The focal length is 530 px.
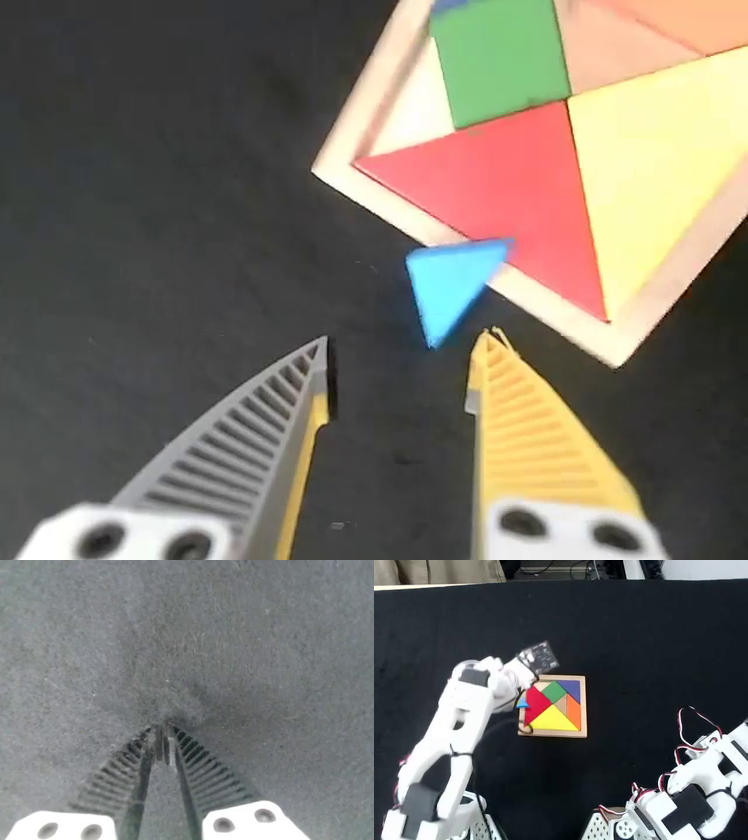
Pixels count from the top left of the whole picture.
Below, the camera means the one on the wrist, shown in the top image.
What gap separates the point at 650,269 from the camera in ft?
0.525

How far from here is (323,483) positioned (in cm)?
21.0

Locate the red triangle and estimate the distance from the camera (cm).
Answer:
(503, 186), 17.0 cm

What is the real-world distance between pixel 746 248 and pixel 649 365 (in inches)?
1.71

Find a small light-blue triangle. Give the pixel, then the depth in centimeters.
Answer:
(450, 287), 16.3 centimeters

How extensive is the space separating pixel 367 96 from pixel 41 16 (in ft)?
0.486

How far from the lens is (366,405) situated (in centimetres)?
19.9

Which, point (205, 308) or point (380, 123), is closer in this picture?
point (380, 123)

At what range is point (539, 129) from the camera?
0.164m

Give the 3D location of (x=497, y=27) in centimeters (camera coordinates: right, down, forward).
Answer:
(4.1, -7.5, 16.2)

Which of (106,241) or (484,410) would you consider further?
(106,241)

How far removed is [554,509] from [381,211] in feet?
0.408

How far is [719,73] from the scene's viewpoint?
147mm

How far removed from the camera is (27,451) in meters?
0.264

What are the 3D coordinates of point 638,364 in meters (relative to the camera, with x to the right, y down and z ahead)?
(0.086, 0.028, 0.166)

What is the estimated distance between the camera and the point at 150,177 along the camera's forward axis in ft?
0.706

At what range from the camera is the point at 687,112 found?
0.497 feet

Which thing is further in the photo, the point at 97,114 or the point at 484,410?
the point at 97,114

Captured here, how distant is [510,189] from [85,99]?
0.573 feet
